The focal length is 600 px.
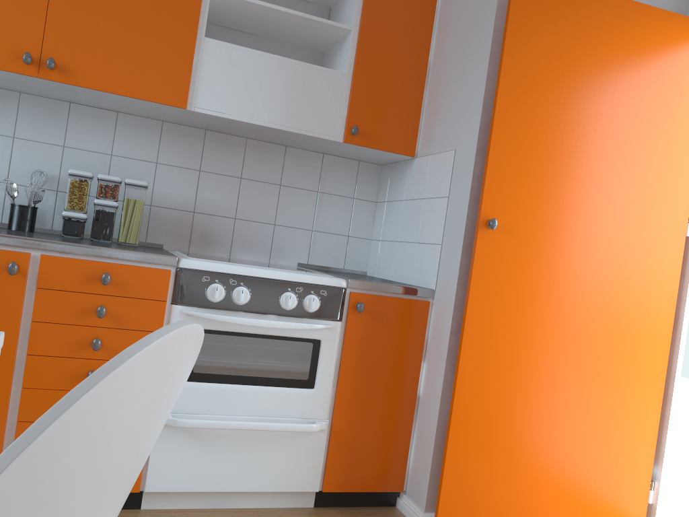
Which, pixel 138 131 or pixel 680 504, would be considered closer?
pixel 138 131

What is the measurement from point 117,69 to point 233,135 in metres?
0.63

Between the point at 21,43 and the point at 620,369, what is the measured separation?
8.08 ft

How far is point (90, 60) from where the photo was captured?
215cm

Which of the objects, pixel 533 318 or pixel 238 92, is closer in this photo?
pixel 533 318

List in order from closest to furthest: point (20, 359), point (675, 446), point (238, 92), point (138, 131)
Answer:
point (20, 359) → point (238, 92) → point (138, 131) → point (675, 446)

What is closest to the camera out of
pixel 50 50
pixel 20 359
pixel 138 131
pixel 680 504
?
pixel 20 359

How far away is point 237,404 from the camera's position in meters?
2.08

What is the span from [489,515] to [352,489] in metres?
0.50

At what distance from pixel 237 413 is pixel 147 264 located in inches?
23.6

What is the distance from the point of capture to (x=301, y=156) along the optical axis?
110 inches

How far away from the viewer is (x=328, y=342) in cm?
218

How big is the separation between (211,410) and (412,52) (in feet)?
5.53

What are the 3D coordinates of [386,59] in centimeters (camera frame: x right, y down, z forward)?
(25, -82, 254)

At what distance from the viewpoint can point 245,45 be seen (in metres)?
2.70

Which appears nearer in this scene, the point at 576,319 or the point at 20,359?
the point at 20,359

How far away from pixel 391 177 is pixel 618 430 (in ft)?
4.64

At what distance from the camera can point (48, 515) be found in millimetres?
422

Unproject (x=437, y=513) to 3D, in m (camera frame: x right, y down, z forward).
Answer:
(0.38, 0.91, 2.08)

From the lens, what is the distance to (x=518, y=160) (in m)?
2.10

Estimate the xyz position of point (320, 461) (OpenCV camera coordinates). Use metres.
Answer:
(-0.02, 0.77, 2.19)

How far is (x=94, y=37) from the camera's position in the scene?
2.15 metres

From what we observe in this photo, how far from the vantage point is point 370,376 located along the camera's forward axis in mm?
2239
